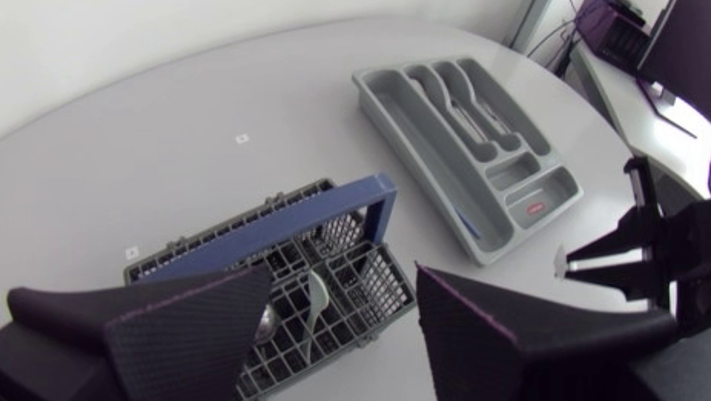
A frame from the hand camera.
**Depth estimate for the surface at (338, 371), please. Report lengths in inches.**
Around 13.7 in

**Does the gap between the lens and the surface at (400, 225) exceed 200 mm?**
Yes

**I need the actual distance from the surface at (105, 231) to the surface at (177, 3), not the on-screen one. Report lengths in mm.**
Around 418 mm

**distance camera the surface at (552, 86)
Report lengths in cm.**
Around 76.0 cm

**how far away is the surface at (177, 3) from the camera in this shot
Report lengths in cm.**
Around 50.3 cm

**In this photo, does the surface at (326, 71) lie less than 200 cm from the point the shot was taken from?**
Yes

